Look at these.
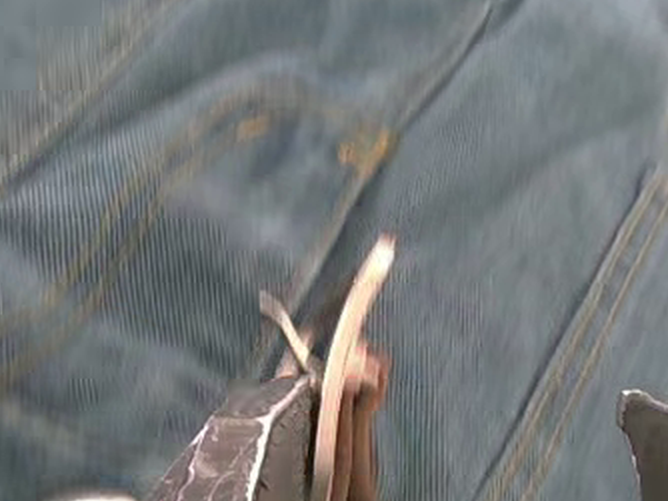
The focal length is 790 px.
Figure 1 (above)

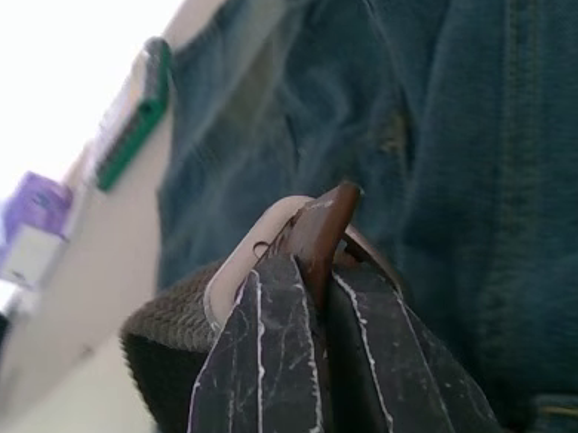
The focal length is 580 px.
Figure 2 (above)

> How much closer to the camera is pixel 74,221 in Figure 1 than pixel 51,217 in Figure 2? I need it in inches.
22.0 inches
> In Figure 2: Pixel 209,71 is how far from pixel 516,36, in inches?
12.0 inches
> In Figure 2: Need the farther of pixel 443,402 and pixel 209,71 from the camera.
pixel 209,71
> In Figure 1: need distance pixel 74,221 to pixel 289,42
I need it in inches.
3.5 inches
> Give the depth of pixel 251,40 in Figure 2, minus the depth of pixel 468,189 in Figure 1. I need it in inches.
7.8 inches
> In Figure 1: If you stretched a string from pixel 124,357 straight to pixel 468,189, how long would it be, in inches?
3.8 inches
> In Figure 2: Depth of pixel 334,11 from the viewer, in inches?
11.8 inches
